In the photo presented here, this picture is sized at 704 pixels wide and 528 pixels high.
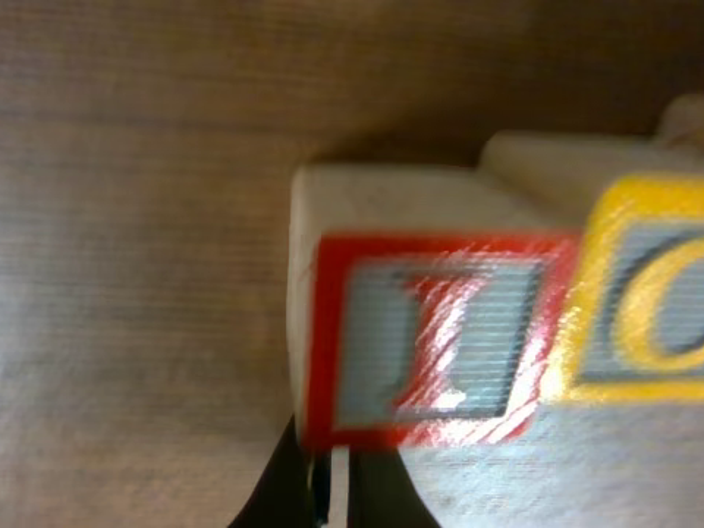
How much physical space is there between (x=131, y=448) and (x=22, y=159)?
0.058 m

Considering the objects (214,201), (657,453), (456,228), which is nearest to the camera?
(456,228)

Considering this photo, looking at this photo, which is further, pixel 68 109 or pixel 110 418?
pixel 110 418

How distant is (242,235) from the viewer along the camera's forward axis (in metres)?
0.079

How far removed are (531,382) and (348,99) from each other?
1.89 inches

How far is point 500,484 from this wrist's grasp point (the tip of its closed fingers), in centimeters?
4.9

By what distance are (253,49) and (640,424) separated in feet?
0.375

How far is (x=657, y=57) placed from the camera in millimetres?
79

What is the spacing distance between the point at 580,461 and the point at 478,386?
0.072 m

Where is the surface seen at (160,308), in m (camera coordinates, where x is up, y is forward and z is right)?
(-0.008, 0.081, -0.034)

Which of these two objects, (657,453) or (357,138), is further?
(657,453)

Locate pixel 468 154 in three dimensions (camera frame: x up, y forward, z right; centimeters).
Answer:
(1.8, 8.0, 1.9)

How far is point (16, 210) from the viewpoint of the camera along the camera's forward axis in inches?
2.78

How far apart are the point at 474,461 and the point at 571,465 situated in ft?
0.081

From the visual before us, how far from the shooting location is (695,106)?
0.080 metres

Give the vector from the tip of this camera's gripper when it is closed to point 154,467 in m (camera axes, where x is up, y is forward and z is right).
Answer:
(-0.008, -0.001, -0.033)

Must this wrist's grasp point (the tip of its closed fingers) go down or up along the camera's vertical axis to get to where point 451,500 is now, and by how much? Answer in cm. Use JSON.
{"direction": "down", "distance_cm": 2.2}

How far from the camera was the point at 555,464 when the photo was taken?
0.113m

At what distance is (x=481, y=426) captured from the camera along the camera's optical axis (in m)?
0.064

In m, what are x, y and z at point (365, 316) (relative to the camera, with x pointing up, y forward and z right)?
(-0.006, 0.055, 0.001)

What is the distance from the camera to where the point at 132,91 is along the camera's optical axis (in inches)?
2.65

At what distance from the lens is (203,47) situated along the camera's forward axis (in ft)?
0.219

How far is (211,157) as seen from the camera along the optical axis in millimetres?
73

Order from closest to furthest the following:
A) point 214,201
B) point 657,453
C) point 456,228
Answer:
1. point 456,228
2. point 214,201
3. point 657,453

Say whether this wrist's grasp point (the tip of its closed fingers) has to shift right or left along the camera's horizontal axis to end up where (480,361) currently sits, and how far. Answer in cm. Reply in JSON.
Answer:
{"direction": "right", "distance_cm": 2.3}

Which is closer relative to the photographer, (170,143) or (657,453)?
(170,143)
